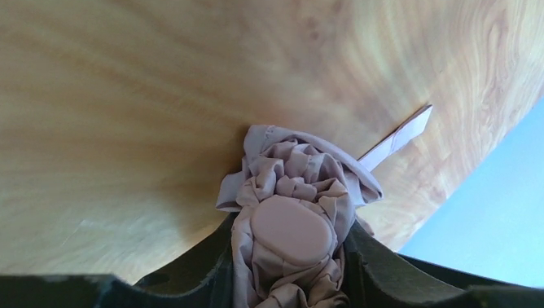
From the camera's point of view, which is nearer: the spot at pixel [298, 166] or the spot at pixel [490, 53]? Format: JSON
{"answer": "spot at pixel [298, 166]"}
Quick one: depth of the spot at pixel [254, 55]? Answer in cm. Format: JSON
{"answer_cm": 10.1}
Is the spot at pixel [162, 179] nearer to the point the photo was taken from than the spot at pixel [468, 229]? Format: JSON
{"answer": true}
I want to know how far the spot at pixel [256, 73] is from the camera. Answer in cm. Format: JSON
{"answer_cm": 10.7}
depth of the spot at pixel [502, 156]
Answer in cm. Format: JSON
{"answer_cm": 68.9}
